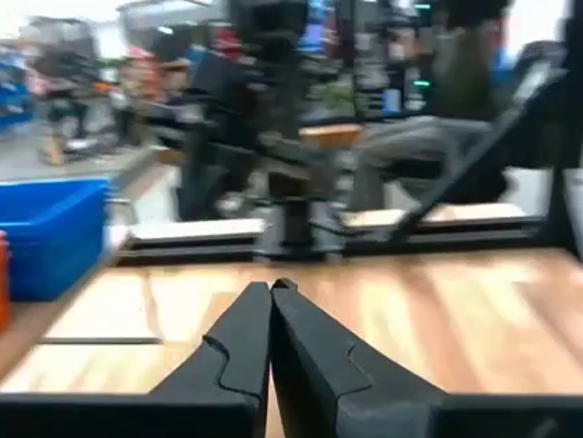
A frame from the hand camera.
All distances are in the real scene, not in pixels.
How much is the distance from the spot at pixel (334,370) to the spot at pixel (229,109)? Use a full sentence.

The segment joining the spot at pixel (334,370) and the spot at pixel (229,109) has a length of 35.8 centimeters.

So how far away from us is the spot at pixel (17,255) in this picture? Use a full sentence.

From the lens, the spot at pixel (17,255) is about 31.4 centimeters away.

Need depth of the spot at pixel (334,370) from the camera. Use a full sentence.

The z-distance from the camera to the spot at pixel (334,370) is 6.5 centimeters.

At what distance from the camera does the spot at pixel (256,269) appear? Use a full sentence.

From the viewpoint of this photo, the spot at pixel (256,269) is 68.8 centimeters away.

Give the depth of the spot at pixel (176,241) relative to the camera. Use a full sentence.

The spot at pixel (176,241) lies at roughly 76.8 centimeters from the camera.

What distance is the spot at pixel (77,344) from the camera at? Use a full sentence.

The spot at pixel (77,344) appears at a camera distance of 53.4 centimeters.

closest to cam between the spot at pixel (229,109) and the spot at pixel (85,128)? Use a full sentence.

The nearer to the camera, of the spot at pixel (229,109) and the spot at pixel (85,128), is the spot at pixel (229,109).

